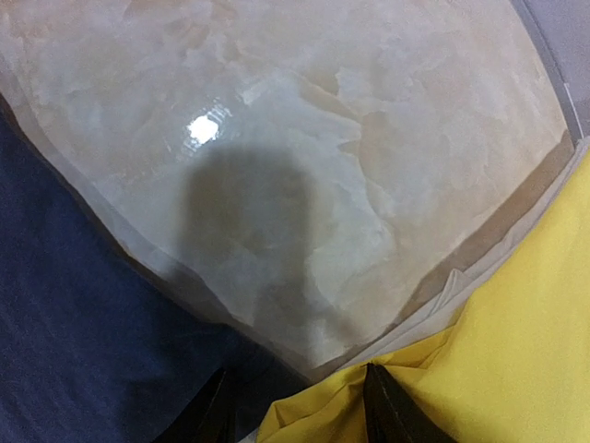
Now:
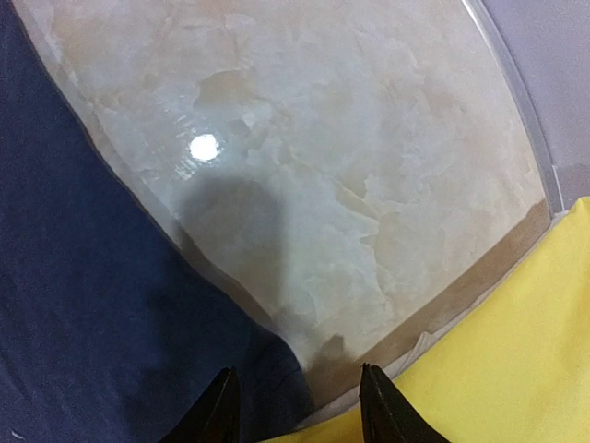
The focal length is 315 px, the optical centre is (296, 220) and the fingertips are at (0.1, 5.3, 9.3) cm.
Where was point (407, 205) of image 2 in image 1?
[394, 104]
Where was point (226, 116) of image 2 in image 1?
[160, 19]
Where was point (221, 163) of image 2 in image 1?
[156, 68]
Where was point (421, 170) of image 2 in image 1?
[407, 63]
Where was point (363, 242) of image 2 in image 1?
[343, 149]
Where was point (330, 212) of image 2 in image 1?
[294, 113]
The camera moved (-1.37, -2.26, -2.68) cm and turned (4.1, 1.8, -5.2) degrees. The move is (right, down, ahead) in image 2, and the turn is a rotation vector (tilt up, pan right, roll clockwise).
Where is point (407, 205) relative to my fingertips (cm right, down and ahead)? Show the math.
In image 1: (394, 104)
Lens distortion: too large to triangulate
Estimated depth ≈ 12.8 cm
Right of the camera ≈ 4.7 cm
Down from the camera ≈ -0.6 cm
Offset = (right, down, depth) - fingertips = (4.7, -0.6, 12.8) - (0.1, 5.3, 9.3) = (4.6, -5.9, 3.5) cm
Between the fingers? no
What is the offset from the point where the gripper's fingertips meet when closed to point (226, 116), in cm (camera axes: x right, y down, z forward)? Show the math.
In image 1: (160, 19)
Lens distortion: too large to triangulate
Estimated depth ≈ 10.7 cm
Right of the camera ≈ -2.5 cm
Down from the camera ≈ -3.7 cm
Offset = (right, down, depth) - fingertips = (-2.5, -3.7, 10.7) - (0.1, 5.3, 9.3) = (-2.6, -9.0, 1.4) cm
Between the fingers? no
